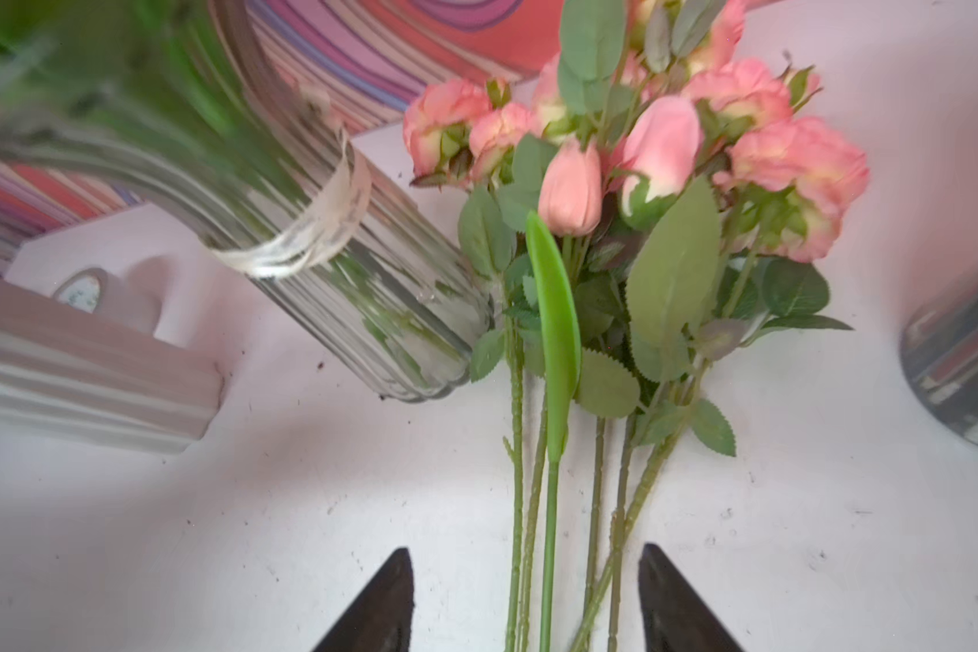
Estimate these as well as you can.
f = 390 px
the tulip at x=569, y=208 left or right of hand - Right
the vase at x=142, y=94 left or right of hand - Left
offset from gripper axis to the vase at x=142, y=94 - 10.2 cm to the left / 9.7 cm up
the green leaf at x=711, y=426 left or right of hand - Right
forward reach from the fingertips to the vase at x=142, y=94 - 5.4 cm
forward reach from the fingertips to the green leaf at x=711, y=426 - 10.3 cm
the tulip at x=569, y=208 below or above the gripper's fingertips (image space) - Above
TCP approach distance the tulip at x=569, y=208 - 14.7 cm
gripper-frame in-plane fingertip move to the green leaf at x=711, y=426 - 9.5 cm to the right / 3.9 cm down
